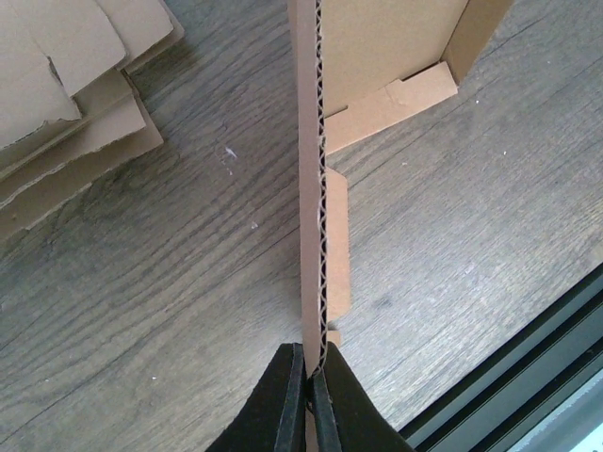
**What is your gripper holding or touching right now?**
A piece of corrugated cardboard.

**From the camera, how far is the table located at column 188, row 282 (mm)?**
295 millimeters

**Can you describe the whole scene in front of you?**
I'm looking down at a grey-brown wood-grain surface with pieces of brown cardboard on it, some folded like boxes. A strip of corrugated cardboard seen edge-on runs down the middle of my view to the black gripper at the bottom. Dark parallel rails or edges run along the lower right corner.

